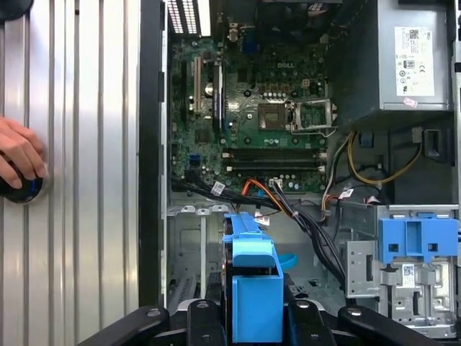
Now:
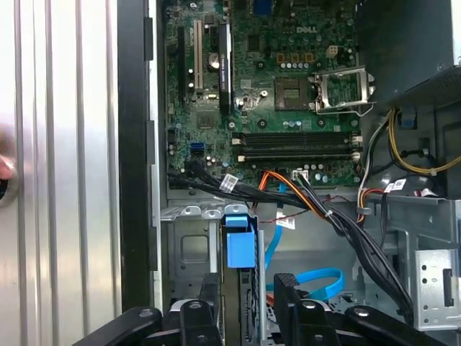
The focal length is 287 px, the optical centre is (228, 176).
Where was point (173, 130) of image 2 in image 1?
[176, 144]
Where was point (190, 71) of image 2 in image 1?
[190, 97]
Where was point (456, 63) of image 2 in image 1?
[381, 107]
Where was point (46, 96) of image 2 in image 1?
[73, 113]
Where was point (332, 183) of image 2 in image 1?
[302, 190]
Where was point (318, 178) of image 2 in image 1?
[290, 185]
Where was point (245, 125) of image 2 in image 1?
[233, 141]
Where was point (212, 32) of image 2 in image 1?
[209, 66]
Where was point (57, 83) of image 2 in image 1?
[82, 102]
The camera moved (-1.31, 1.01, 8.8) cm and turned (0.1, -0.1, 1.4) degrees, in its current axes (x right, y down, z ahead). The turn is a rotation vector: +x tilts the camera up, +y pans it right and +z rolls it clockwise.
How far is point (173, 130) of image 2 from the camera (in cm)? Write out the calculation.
In image 1: (176, 144)
Lens distortion: small
With the camera's turn undone = (176, 144) rotated by (-0.1, 0.1, -1.4) degrees = (176, 146)
Disparity in y = 146 − 130 = 16 px
Pixels from centre = 146 − 176 = -30 px
Depth = (focal length × move down − pixels from centre × move ahead) / disparity = (287 × 1.01 − (-30) × 8.8) / 16 = (289.87 − (-264)) / 16 = 553.87 / 16 = 34.6 cm
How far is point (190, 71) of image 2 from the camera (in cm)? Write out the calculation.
In image 1: (190, 97)
Lens distortion: small
With the camera's turn undone = (190, 97) rotated by (-0.1, 0.1, -1.4) degrees = (189, 99)
Disparity in y = 99 − 71 = 28 px
Pixels from centre = 99 − 176 = -77 px
Depth = (focal length × move down − pixels from centre × move ahead) / disparity = (287 × 1.01 − (-77) × 8.8) / 28 = (289.87 − (-677.6)) / 28 = 967.47 / 28 = 34.6 cm
